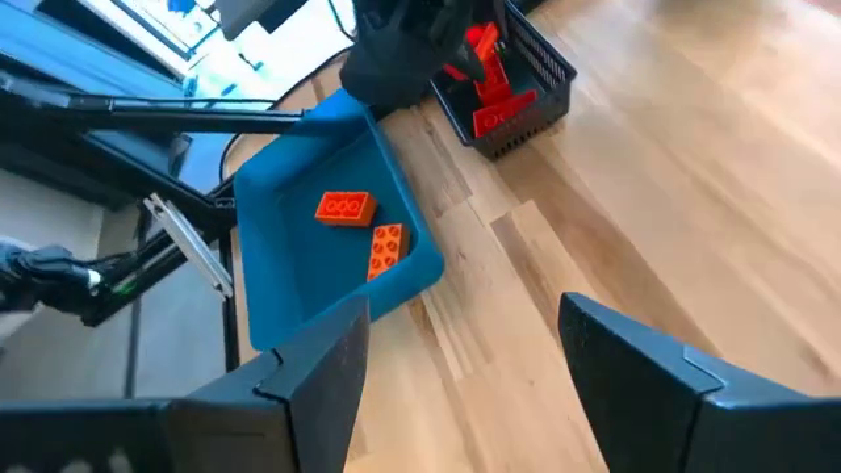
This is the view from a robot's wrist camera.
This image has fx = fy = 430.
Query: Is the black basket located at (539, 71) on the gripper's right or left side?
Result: right
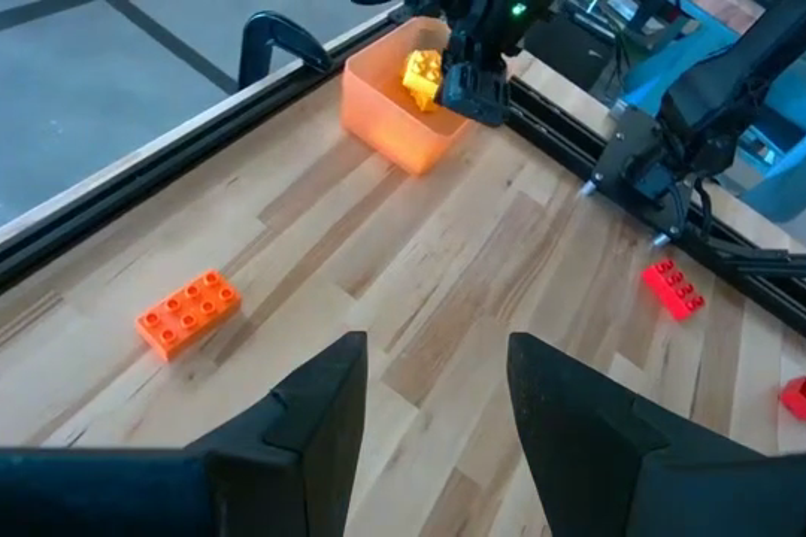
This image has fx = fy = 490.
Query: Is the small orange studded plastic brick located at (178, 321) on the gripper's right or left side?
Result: left
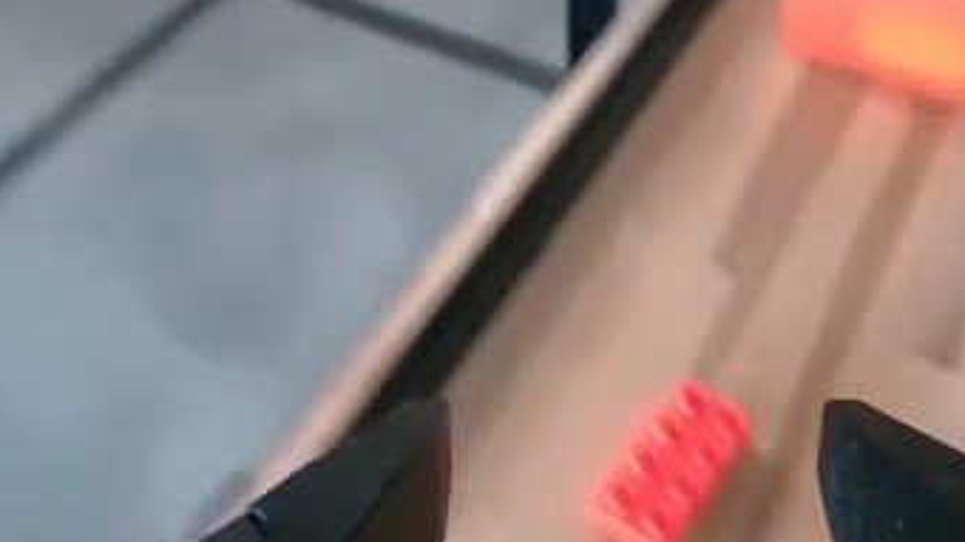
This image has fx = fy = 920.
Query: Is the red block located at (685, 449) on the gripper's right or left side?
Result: right
